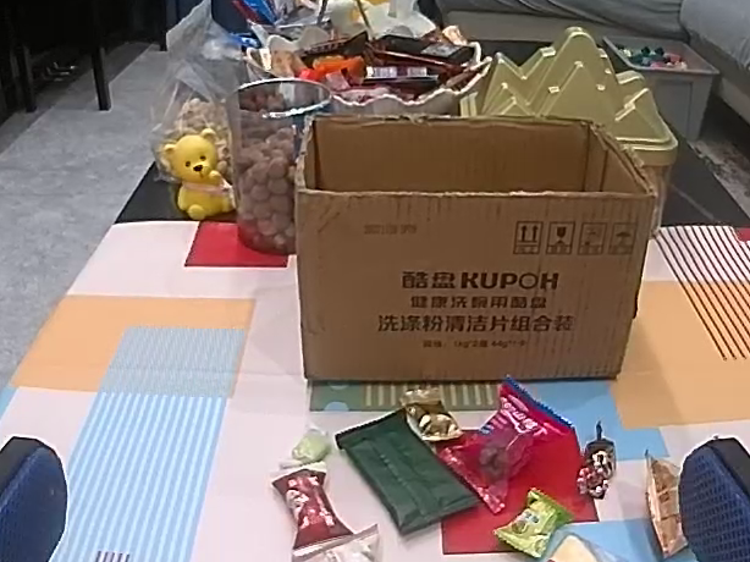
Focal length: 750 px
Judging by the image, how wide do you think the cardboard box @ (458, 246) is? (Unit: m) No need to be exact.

About 0.23 m.

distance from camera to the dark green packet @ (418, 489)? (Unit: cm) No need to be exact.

About 44 cm.

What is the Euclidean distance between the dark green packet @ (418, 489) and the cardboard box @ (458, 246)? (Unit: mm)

About 153 mm.

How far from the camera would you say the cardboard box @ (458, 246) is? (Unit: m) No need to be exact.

About 0.47 m.

